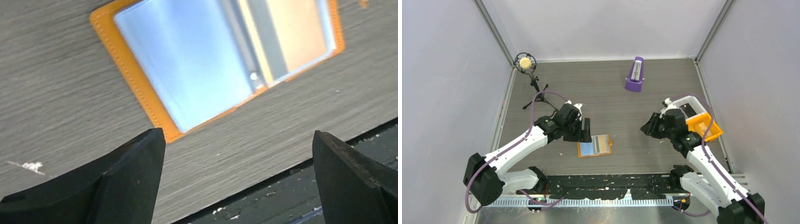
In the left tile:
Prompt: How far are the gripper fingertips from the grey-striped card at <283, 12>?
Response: 11.4 cm

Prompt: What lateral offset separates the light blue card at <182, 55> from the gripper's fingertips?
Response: left by 3.6 cm

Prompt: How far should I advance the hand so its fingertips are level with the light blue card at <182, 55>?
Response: 7.8 cm

